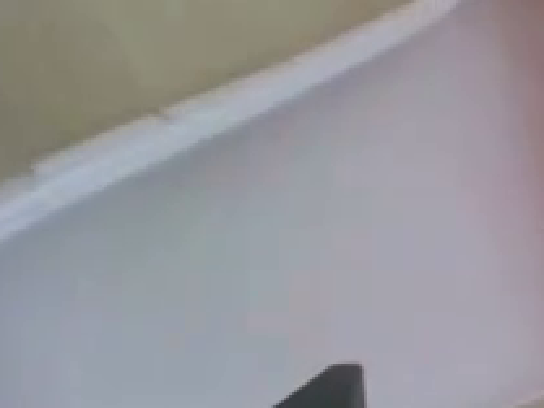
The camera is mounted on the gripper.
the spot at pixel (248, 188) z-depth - 33 centimeters.
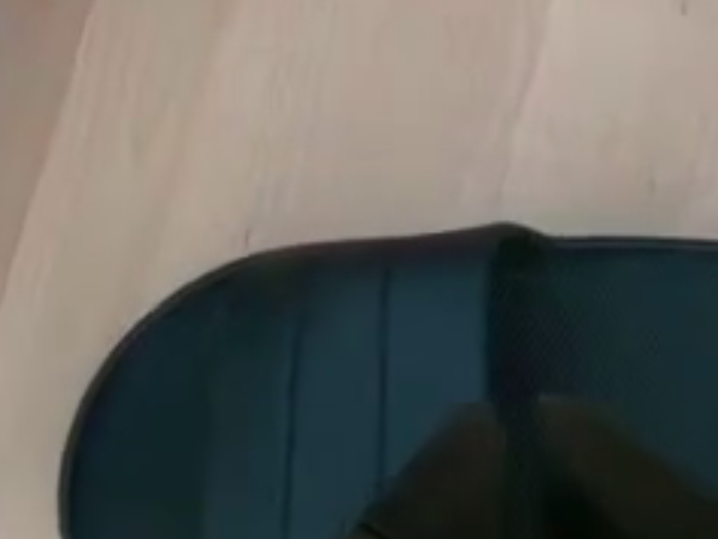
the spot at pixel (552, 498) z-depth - 8 centimeters.
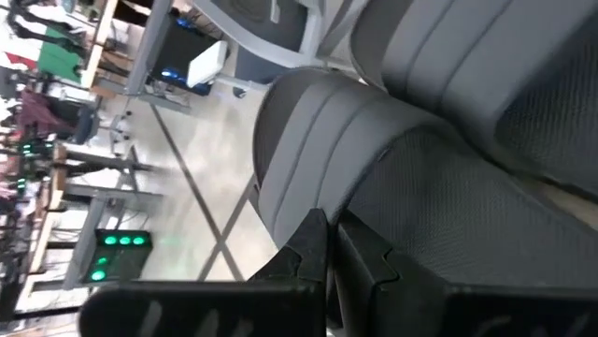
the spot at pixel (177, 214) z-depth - 266 centimeters.
